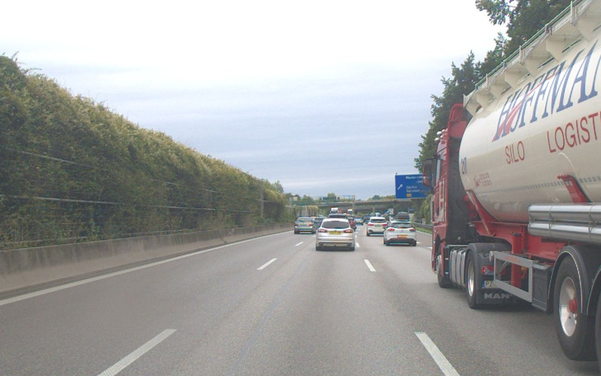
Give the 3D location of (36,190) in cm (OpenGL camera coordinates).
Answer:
(-627, -7, -1805)

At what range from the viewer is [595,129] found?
6967mm

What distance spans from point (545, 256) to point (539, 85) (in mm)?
2416

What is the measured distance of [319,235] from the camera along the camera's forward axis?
3329 cm

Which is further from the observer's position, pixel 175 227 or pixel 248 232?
pixel 248 232

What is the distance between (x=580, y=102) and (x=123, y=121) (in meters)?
21.8

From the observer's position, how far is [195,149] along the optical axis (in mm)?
39743

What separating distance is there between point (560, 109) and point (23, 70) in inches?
548

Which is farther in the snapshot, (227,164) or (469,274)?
(227,164)

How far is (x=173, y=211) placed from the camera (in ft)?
109

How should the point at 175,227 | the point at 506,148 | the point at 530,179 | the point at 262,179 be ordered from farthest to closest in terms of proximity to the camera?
1. the point at 262,179
2. the point at 175,227
3. the point at 506,148
4. the point at 530,179

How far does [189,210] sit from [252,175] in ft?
83.4

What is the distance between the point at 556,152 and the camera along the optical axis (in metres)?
8.26

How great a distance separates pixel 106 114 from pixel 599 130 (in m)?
19.1

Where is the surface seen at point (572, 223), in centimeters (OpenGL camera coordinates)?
(291, -36, -782)

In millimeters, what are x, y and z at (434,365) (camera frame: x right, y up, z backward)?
(1408, -1771, -7703)

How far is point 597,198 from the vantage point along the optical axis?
25.2ft

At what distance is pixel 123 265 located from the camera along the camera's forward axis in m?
22.5

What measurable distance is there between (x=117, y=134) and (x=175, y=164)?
8.28 metres

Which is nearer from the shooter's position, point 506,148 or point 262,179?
point 506,148

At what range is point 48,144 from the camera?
18643 millimetres

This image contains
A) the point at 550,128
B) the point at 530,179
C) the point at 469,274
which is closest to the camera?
the point at 550,128

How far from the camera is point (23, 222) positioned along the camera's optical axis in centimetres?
1765
